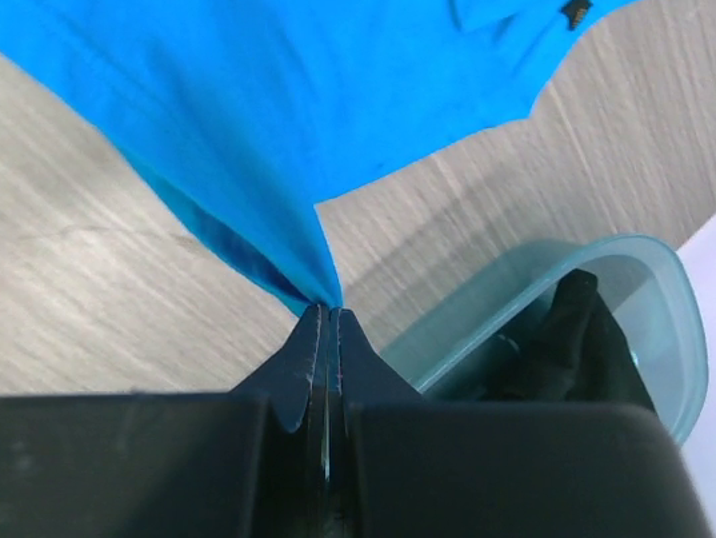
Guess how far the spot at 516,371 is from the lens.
35.2 centimetres
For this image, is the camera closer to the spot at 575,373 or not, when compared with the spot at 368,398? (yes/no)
no
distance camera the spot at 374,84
27.9 centimetres
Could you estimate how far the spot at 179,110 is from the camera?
23.7 centimetres
